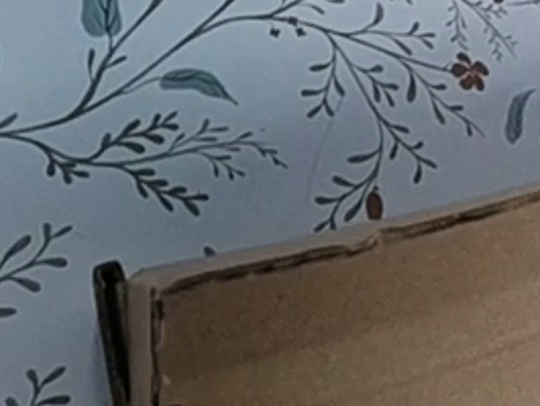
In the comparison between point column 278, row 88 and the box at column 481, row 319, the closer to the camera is the box at column 481, row 319.
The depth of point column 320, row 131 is 0.25 m.
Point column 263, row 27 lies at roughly 0.25 m from the camera.
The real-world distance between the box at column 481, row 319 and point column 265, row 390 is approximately 0.05 m.
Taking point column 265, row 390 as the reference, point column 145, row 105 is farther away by 0.10 m.
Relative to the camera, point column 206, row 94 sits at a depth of 0.23 m.
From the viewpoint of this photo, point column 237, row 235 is 0.22 m away.
